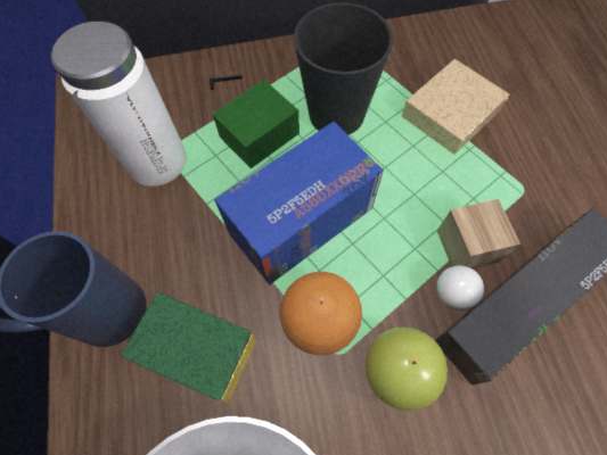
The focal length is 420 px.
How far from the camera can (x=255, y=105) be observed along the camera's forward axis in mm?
428

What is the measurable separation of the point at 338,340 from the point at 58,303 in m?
0.236

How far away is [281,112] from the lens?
1.392 feet

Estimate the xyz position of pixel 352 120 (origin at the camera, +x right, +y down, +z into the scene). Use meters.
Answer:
(0.050, -0.110, 0.430)

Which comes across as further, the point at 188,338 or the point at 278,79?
the point at 278,79

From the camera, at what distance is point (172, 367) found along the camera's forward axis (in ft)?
1.051

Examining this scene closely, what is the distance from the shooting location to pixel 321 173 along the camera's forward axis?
0.353 meters

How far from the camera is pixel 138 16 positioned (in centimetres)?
70.0

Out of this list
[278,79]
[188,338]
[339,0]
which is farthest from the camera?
[339,0]

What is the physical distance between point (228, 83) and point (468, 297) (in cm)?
35.0

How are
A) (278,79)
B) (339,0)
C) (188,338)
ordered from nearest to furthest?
(188,338) → (278,79) → (339,0)

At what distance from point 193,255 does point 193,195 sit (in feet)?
0.217

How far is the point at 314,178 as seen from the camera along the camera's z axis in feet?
1.152

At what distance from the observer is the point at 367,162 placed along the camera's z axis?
14.06 inches

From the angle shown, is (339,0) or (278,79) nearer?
(278,79)

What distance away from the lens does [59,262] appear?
1.102 feet

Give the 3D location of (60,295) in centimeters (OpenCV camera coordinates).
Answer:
(-20.4, 5.7, 35.6)

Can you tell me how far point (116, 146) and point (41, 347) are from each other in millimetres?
686

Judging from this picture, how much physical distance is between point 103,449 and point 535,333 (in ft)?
1.158

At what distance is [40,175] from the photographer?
126.4 cm

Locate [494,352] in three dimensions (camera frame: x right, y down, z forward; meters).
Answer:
(0.147, 0.095, 0.317)

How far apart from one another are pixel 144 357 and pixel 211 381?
56mm
